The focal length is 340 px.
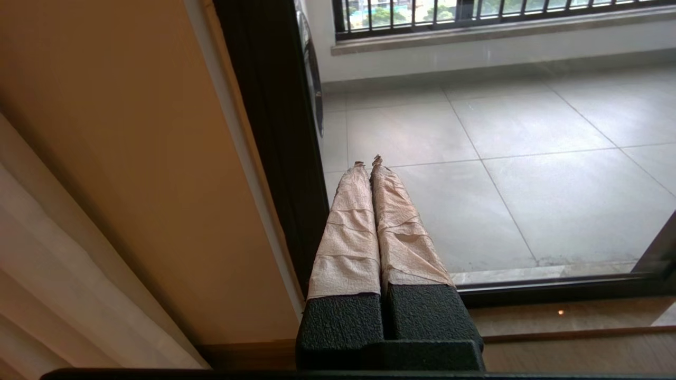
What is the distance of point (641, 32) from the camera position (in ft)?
6.623

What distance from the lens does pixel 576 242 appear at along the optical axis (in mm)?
1138

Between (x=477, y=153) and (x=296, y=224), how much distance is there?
1.044 meters

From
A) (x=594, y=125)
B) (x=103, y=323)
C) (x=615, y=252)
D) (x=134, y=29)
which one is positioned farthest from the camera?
(x=594, y=125)

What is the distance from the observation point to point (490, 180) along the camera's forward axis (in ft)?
4.513

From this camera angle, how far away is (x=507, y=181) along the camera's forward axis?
1362 millimetres

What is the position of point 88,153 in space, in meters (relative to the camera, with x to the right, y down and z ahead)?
(-0.346, -0.058, 0.474)

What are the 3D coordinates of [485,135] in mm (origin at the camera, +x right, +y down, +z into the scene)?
(670, -273, 1576)

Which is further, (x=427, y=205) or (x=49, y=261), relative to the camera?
(x=427, y=205)

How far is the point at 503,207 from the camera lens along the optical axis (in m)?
1.273

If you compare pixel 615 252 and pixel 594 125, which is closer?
pixel 615 252

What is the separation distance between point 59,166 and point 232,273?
340 millimetres

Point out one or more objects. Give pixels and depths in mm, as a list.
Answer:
- curtain [53,295]: 461 mm

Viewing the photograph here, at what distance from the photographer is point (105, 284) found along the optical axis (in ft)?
1.730

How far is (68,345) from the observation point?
1.681 ft

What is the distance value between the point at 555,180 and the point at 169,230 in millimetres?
1383

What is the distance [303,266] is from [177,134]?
481mm

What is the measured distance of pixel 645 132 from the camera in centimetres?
150.6
